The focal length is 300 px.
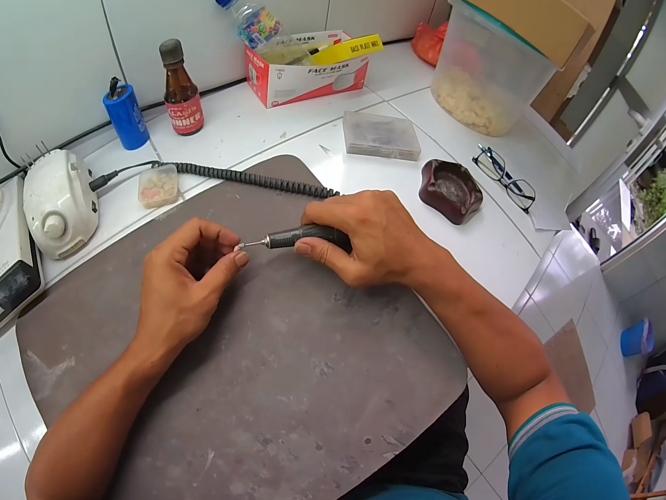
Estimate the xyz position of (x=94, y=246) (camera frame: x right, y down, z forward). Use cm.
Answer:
(-31.0, -0.4, 30.3)

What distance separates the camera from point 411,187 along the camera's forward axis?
0.43 metres

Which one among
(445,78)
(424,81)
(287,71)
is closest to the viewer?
(287,71)

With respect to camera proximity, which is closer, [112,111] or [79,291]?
[79,291]

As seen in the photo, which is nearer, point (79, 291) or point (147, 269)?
point (147, 269)

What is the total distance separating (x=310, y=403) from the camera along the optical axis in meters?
0.28

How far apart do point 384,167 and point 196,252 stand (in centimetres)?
28.9

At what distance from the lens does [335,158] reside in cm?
42.3

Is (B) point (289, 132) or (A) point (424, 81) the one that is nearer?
(B) point (289, 132)

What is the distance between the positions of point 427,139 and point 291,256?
0.33 meters

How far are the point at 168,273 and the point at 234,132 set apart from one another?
0.905 ft

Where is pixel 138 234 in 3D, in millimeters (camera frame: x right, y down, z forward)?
(-245, -19, 322)

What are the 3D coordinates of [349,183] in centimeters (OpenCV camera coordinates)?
(2.2, -8.9, 39.7)

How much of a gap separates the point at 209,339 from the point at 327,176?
0.839 feet

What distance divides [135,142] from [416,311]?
1.538ft

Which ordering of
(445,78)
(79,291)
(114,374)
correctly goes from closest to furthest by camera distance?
1. (114,374)
2. (79,291)
3. (445,78)

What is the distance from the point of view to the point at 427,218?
1.342 ft

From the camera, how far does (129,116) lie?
1.096 ft

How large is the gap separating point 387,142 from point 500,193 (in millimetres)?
223

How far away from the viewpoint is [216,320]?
0.30 metres

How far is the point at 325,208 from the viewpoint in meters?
0.30

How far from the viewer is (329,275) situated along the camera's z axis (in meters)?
0.34

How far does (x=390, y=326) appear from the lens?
33.0 centimetres
